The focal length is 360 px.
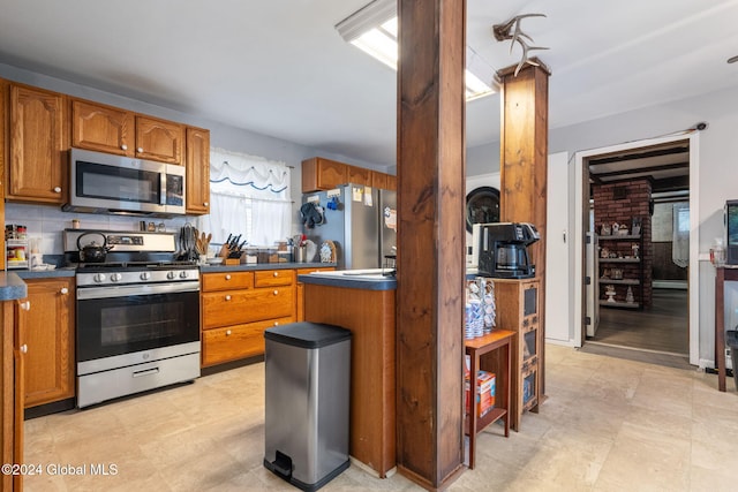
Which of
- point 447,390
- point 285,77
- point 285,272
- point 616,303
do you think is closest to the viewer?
point 447,390

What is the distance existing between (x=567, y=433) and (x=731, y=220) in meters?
2.26

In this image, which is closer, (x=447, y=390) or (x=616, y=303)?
(x=447, y=390)

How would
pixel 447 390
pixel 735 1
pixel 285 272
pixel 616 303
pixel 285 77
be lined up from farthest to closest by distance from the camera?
pixel 616 303
pixel 285 272
pixel 285 77
pixel 735 1
pixel 447 390

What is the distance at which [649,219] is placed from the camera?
21.7ft

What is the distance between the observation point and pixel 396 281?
5.38 ft

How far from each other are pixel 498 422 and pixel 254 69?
2929 mm

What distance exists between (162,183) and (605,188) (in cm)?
732

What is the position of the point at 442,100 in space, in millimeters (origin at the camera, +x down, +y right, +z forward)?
(-610, 308, 1497)

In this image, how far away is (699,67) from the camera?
2650mm

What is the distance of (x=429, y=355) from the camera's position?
1.50 meters

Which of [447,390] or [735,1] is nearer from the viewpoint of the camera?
[447,390]

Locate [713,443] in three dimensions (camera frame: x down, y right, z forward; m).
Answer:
(1.02, 1.79, 1.85)

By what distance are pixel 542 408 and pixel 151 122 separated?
143 inches

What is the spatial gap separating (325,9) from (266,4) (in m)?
0.32

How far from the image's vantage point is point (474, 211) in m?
4.72

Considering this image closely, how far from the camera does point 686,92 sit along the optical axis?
3074mm

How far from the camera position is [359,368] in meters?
1.67

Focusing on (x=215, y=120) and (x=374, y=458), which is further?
(x=215, y=120)

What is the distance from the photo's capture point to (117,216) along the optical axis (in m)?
3.03

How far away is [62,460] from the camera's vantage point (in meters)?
1.75

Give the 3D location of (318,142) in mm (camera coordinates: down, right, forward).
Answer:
(-1280, -618, 4395)

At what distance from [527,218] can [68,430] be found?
307 cm
